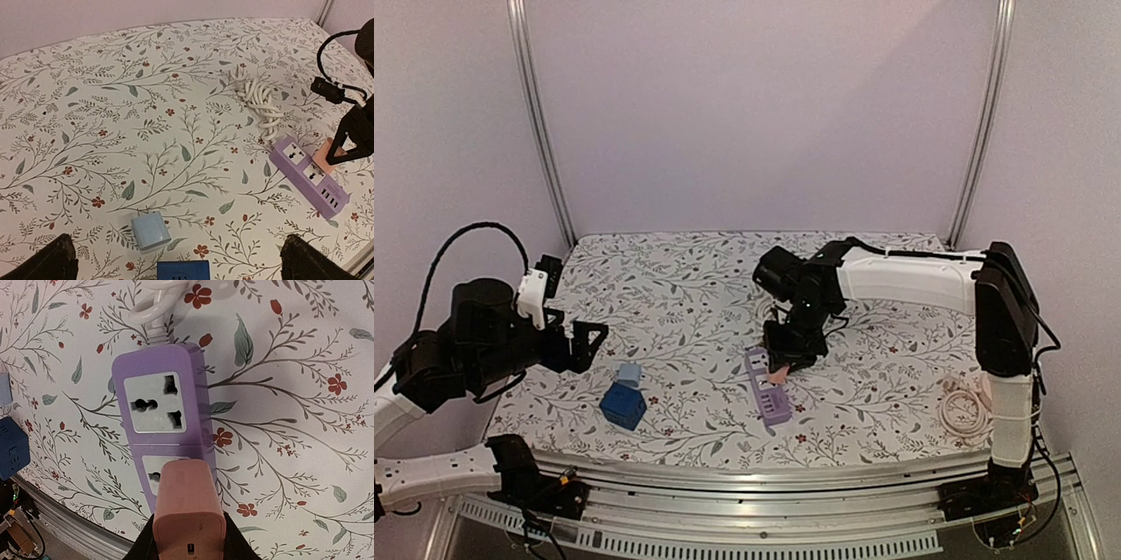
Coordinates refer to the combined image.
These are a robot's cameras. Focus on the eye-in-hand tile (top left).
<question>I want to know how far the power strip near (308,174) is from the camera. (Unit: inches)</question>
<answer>14.3 in.</answer>
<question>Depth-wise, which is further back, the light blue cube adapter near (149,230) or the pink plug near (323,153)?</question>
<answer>The pink plug.</answer>
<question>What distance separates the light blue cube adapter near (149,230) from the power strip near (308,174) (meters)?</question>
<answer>0.263 m.</answer>
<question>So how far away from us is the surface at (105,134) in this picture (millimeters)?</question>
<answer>403 mm.</answer>
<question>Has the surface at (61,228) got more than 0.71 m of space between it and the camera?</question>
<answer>No.</answer>
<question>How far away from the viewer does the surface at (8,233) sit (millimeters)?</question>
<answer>280 mm.</answer>
